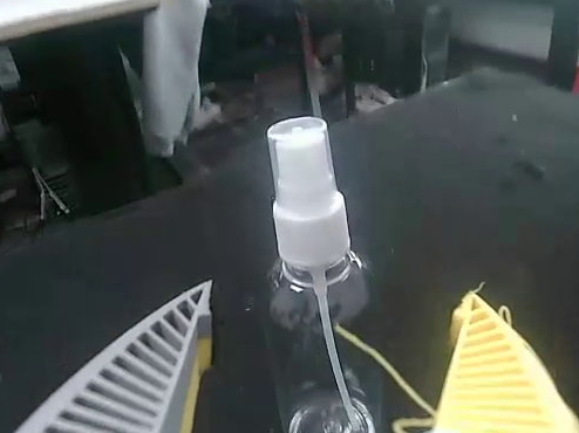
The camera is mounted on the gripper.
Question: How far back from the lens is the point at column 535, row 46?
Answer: ~220.6 centimetres

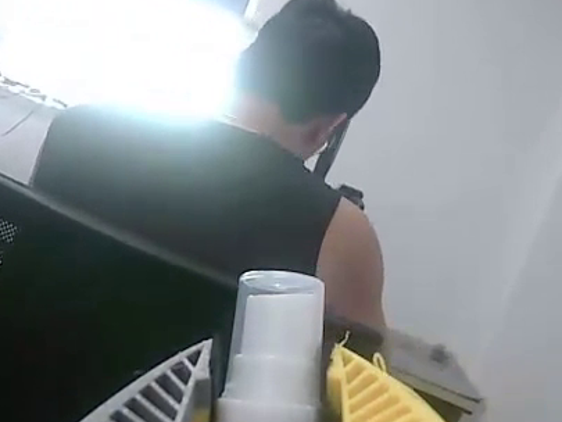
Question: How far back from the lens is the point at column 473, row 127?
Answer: ~181.2 centimetres

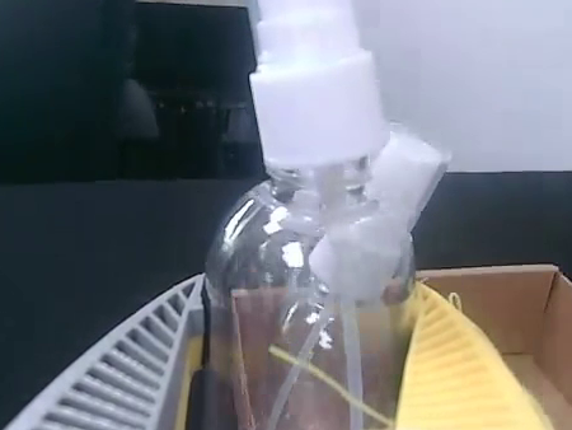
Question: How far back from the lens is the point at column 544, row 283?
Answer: ~26.6 centimetres

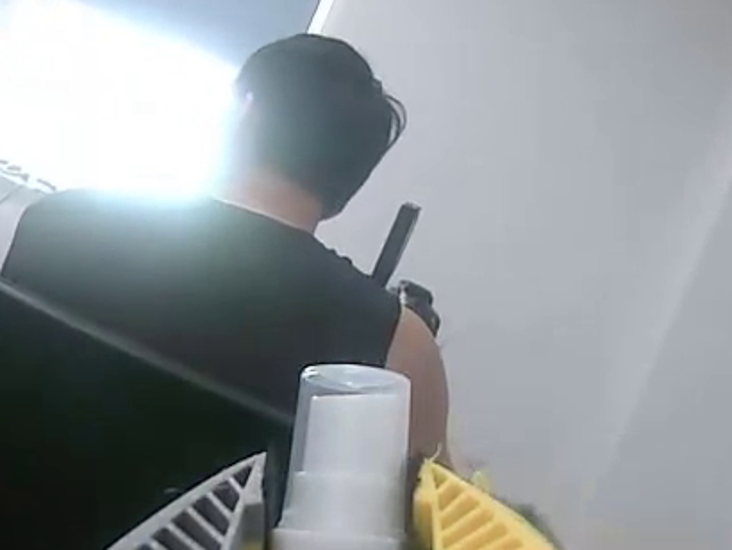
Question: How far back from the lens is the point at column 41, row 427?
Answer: ~56.6 centimetres

